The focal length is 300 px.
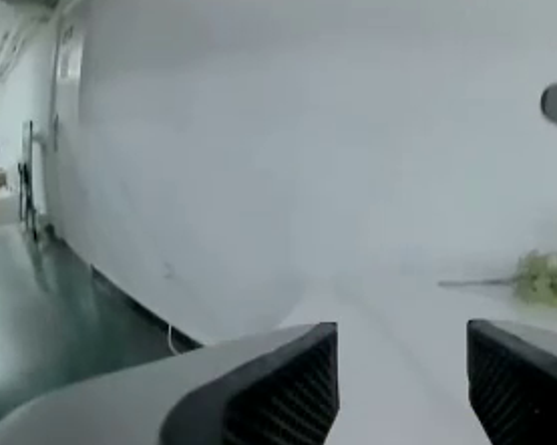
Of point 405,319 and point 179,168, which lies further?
point 179,168

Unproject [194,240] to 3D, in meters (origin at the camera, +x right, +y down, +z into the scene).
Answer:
(-0.358, 0.078, 1.368)

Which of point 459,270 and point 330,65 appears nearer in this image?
point 459,270

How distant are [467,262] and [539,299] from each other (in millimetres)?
215

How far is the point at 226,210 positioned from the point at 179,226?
1.138 feet

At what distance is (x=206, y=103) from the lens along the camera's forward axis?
1.164m

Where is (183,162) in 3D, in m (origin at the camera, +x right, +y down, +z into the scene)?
(-0.401, -0.242, 1.319)

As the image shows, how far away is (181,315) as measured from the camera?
1586 millimetres

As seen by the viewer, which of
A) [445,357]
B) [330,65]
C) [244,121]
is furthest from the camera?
[244,121]

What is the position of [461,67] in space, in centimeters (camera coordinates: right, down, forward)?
(40.0, -36.0, 54.6)

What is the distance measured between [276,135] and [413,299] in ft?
2.125

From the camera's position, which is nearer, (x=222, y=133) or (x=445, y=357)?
(x=445, y=357)

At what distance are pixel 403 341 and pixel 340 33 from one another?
2.546 feet

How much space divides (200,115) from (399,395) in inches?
45.56

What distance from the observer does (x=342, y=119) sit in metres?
0.788

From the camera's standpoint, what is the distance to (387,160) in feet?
2.376

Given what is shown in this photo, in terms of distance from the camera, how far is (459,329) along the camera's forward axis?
1.425 ft

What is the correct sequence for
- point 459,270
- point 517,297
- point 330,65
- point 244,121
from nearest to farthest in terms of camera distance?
point 517,297
point 459,270
point 330,65
point 244,121

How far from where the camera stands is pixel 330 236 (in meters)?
0.891

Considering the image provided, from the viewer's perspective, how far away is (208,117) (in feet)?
3.829

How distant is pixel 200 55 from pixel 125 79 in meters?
0.721

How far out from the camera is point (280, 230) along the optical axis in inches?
40.12

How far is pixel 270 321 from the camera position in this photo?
1155 millimetres
